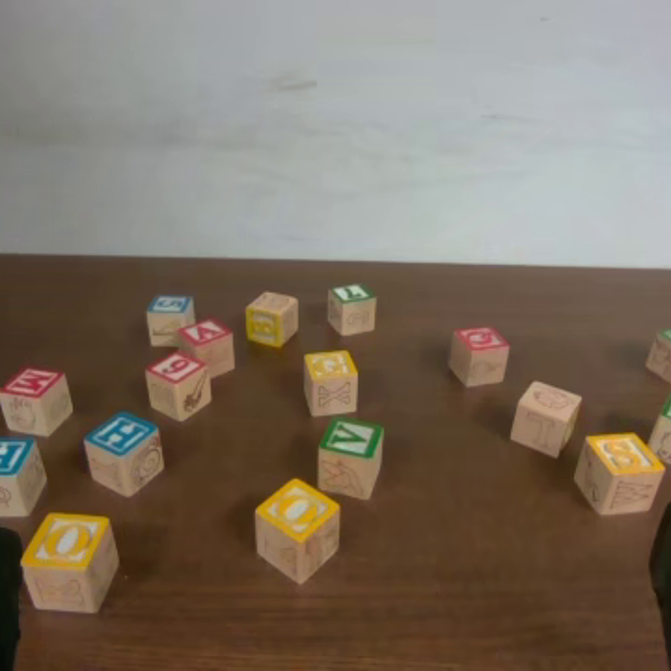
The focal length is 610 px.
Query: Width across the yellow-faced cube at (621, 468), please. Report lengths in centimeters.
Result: 4.5
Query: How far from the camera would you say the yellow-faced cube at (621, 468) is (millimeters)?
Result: 321
